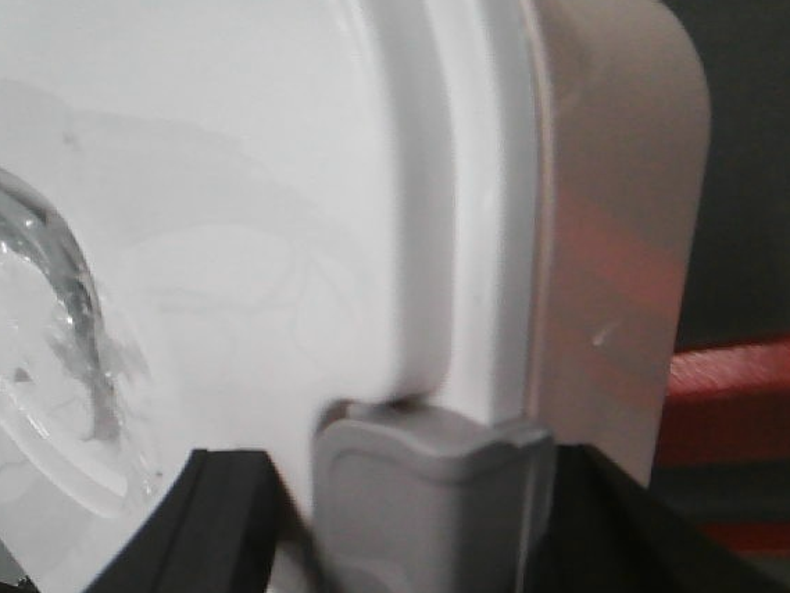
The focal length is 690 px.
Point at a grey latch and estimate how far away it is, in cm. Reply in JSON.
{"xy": [432, 506], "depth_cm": 7.9}
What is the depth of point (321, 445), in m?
0.093
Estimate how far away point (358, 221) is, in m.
0.081
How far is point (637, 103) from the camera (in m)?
0.088
